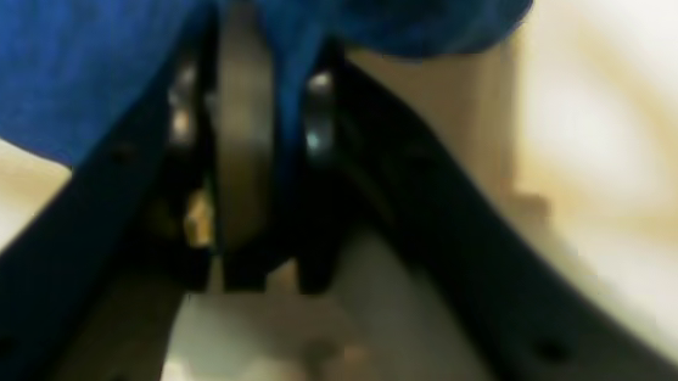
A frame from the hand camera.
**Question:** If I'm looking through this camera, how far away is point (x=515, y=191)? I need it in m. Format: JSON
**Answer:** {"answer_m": 0.145}

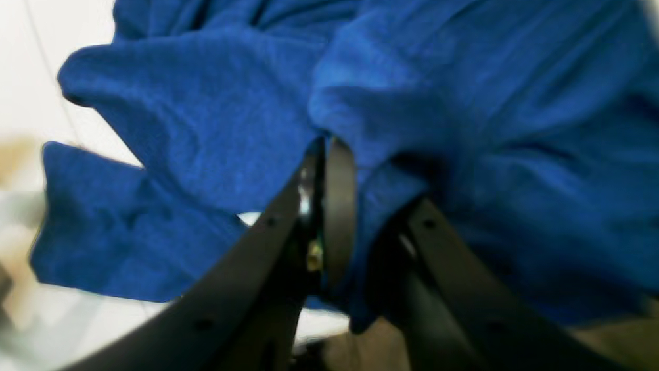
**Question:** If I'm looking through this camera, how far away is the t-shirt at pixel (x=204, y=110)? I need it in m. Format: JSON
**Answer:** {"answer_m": 0.175}

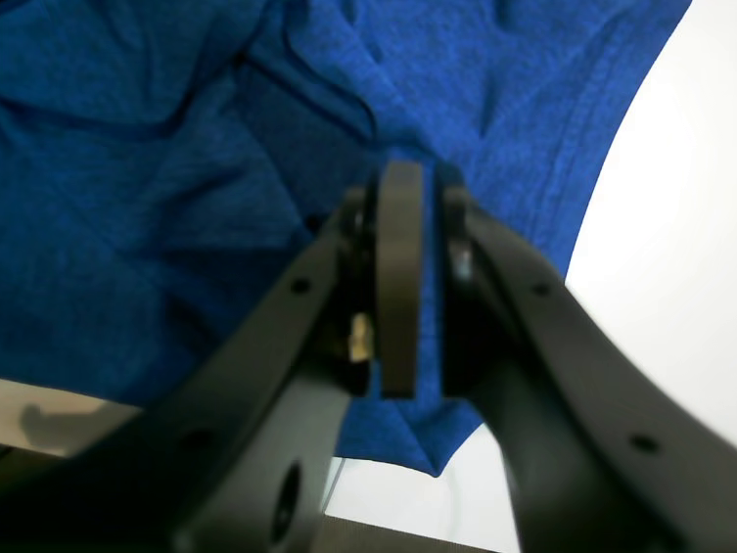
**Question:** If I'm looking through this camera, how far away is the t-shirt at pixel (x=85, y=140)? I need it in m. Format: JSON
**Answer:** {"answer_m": 0.183}

